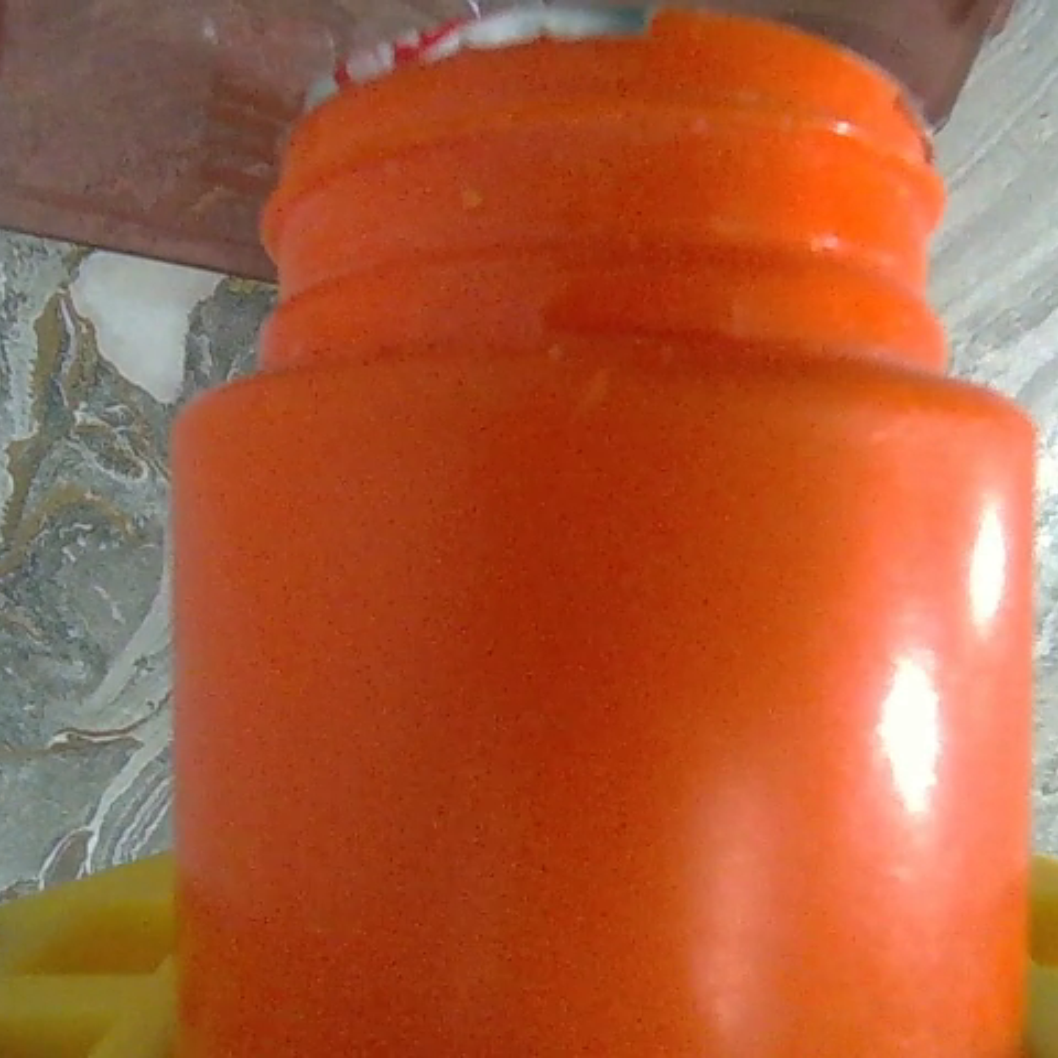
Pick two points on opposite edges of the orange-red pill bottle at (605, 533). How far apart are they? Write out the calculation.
Actual span: about 5.7 cm
Endpoints: (175, 533), (1032, 533)
Span in the image = 1032 - 175 = 857 px
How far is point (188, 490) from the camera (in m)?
0.057
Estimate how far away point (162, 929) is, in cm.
7.0
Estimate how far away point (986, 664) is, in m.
0.053
